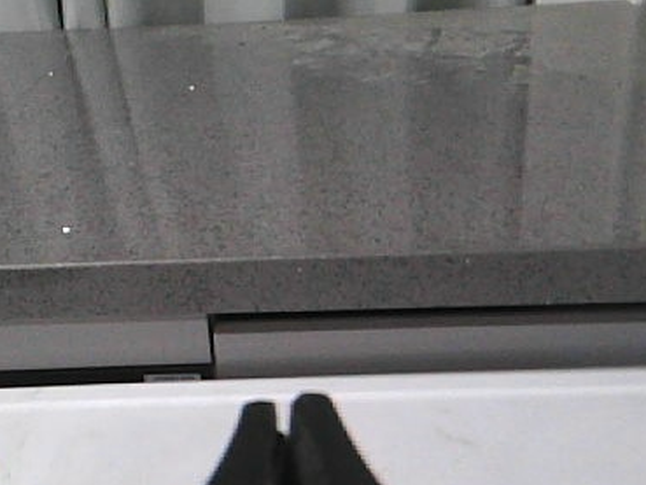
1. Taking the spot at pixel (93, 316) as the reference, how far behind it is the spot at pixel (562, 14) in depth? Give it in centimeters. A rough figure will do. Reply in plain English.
Around 47 cm, I think.
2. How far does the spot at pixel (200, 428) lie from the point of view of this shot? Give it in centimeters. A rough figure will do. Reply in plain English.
54 cm from the camera.
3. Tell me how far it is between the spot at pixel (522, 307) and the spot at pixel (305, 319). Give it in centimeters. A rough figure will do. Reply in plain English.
The distance is about 14 cm.
